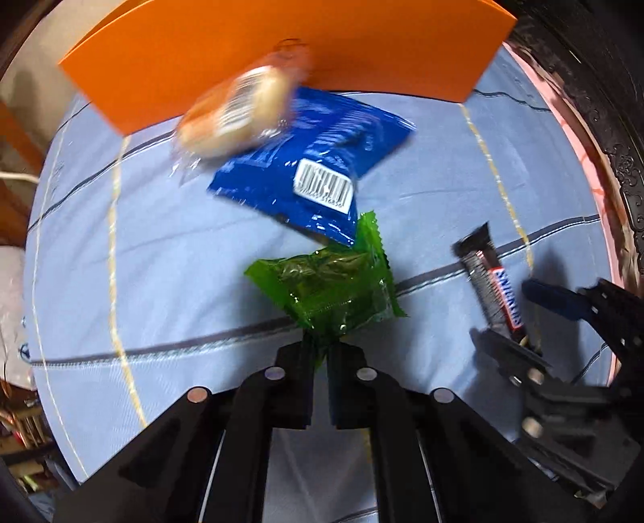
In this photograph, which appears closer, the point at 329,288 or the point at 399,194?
the point at 329,288

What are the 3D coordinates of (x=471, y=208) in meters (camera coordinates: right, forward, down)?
(0.107, 0.148, -0.040)

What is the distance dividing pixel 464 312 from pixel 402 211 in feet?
0.247

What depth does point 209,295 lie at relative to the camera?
13.2 centimetres

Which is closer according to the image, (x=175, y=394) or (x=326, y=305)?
(x=326, y=305)

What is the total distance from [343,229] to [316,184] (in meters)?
0.026

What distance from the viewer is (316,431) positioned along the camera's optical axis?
0.120 m

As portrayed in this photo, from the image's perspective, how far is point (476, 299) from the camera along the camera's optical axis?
0.449ft

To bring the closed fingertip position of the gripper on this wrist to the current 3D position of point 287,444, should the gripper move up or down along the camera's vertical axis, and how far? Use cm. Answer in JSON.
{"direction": "down", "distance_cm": 7.1}

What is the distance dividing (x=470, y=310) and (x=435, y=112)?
6.29 inches

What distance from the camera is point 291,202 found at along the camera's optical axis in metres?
0.123

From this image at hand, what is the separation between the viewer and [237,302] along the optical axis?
13.2 cm

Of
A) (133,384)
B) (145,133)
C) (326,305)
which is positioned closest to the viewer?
(326,305)

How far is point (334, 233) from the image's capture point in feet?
0.391

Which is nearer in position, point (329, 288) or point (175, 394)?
point (329, 288)

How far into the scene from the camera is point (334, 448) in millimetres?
118

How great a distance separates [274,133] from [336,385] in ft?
0.388

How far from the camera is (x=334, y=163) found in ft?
0.383

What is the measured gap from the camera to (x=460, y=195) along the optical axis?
0.149 meters

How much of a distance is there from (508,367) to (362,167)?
0.139 metres

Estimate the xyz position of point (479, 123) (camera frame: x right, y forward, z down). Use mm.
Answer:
(148, 166, -131)

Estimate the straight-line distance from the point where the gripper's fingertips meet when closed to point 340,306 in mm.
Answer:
38

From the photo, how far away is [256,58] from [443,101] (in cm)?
16.3

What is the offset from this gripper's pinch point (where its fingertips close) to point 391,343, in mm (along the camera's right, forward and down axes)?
(40, 0, 9)

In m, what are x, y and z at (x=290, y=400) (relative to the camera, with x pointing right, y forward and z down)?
(-0.009, 0.067, 0.041)

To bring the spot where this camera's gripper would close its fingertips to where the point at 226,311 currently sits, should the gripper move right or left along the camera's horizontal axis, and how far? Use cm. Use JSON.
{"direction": "left", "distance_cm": 5.2}

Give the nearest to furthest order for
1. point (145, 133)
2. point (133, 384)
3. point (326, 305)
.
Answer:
point (326, 305)
point (133, 384)
point (145, 133)
